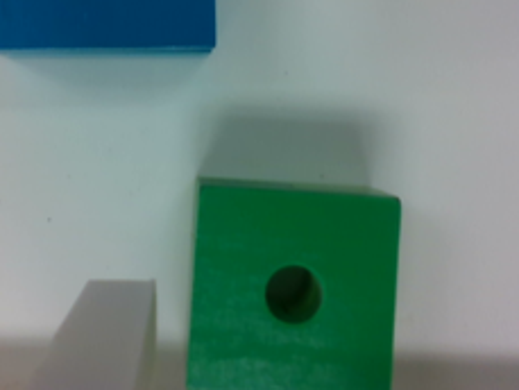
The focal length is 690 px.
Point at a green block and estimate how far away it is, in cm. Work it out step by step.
Position in the image: (295, 273)
Opposite edges: (192, 284), (392, 295)
Span in the image = sqrt((392 - 192)^2 + (295 - 284)^2) = 200 px
True span ≈ 5.8 cm
Distance from the camera = focal length * true span / span in the image = 690 * 5.8 / 200 = 20.0 cm
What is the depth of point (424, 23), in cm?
23.3
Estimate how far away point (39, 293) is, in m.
0.230
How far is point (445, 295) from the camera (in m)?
0.233
